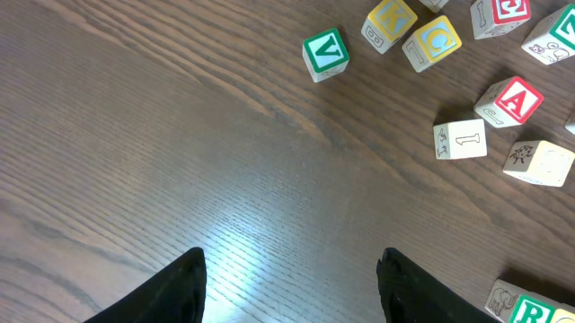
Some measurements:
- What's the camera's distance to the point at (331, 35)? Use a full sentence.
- Relative to the camera, the point at (331, 35) sits at a depth of 9.4 in.
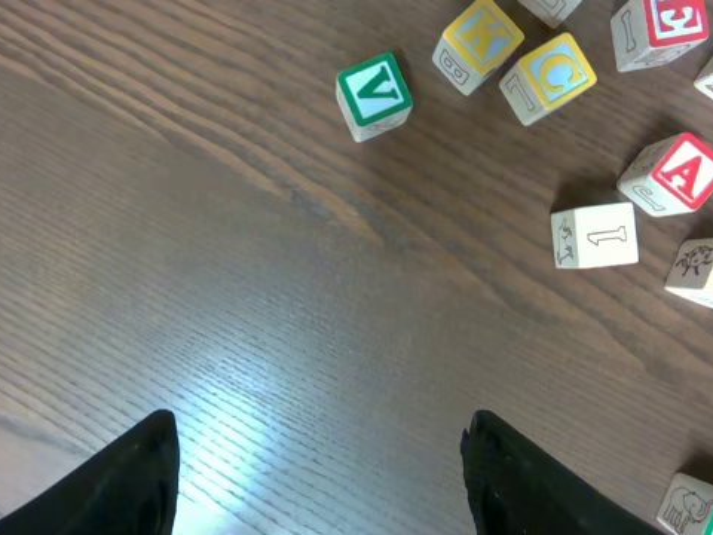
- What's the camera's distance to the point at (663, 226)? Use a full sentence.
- Relative to the camera, the point at (663, 226) sits at a depth of 11.0 in.
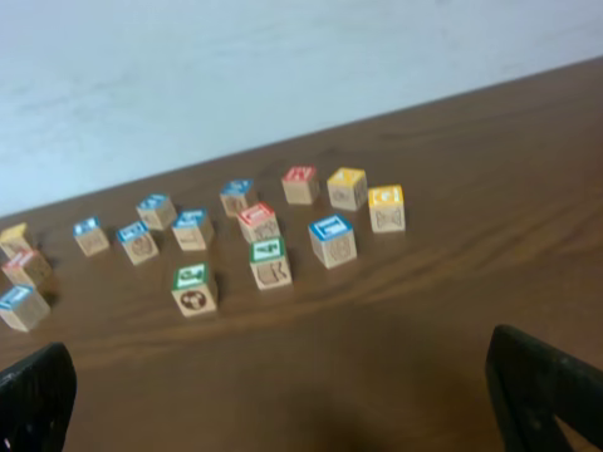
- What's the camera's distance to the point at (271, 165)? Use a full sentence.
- Relative to the camera, the point at (271, 165) sits at a depth of 21.6 in.
